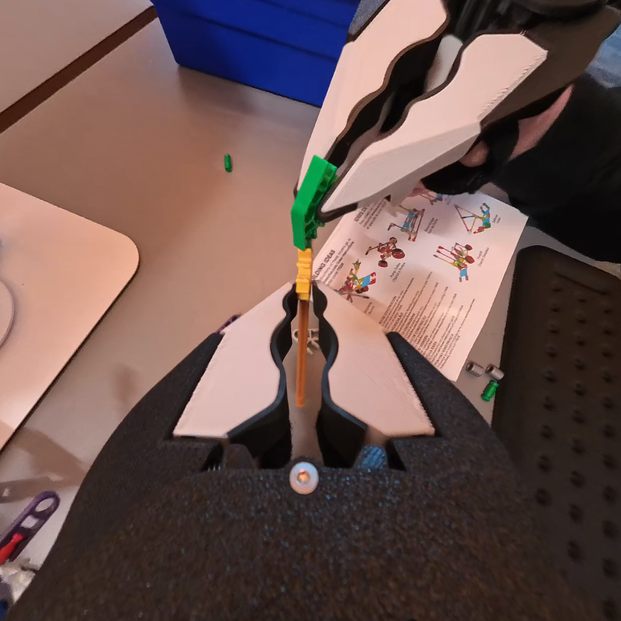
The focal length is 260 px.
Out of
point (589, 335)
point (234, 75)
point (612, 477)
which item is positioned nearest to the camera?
point (612, 477)

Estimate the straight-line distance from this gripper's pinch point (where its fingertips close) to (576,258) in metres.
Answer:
0.30

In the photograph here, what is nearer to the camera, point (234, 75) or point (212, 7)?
point (212, 7)

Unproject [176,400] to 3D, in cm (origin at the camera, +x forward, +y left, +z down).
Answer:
(7.1, 3.6, 2.4)

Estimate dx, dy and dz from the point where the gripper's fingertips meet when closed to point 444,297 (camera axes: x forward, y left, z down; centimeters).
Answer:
(6.8, -11.3, 0.5)

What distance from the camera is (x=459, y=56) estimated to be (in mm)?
100

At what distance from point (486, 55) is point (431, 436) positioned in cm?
13.6

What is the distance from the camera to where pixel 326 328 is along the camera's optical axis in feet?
0.34

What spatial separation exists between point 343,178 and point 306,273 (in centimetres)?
4.6

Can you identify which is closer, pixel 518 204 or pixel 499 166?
pixel 499 166

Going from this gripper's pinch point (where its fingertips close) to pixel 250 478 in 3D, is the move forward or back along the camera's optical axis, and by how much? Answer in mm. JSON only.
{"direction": "back", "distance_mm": 101}

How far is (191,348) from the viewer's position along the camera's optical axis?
19.8 centimetres

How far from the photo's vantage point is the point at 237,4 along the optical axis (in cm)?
23.4

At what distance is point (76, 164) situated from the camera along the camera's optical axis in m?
0.24

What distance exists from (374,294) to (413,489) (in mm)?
177

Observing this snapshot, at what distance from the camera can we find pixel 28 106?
0.839 ft

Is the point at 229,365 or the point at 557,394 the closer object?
the point at 229,365

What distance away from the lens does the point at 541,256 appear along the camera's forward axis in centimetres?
24.7

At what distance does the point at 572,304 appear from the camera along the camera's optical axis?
231mm

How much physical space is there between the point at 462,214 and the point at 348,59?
20.1 centimetres

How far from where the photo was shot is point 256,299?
0.22 meters

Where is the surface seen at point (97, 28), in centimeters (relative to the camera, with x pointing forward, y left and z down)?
(30.6, 25.1, -33.1)

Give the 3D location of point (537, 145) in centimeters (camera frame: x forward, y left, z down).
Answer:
(19.6, -17.1, -12.5)

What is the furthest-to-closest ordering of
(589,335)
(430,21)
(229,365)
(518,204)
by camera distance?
(518,204) → (589,335) → (430,21) → (229,365)

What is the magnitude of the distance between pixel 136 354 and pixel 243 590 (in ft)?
0.64

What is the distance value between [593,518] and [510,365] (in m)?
0.10

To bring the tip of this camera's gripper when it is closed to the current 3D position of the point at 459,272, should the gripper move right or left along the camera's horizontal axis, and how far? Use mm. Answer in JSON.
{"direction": "right", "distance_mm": 131}
